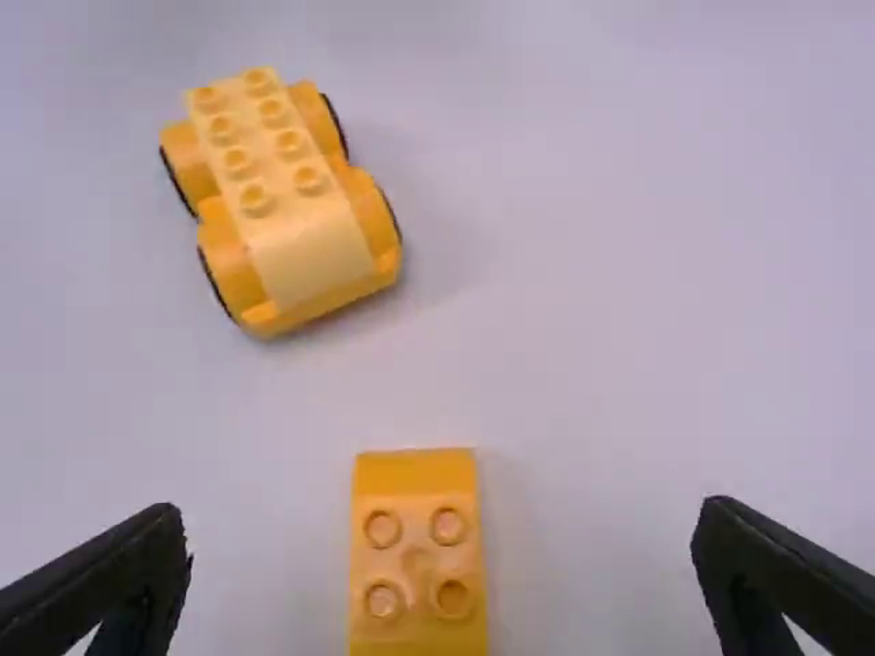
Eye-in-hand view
Q: Given the wrist camera frame, should the end effector be moved up or down to point directly at the studded block? Reply in plain English.
A: For the fingers to point right at the studded block, the wrist-cam view says move down.
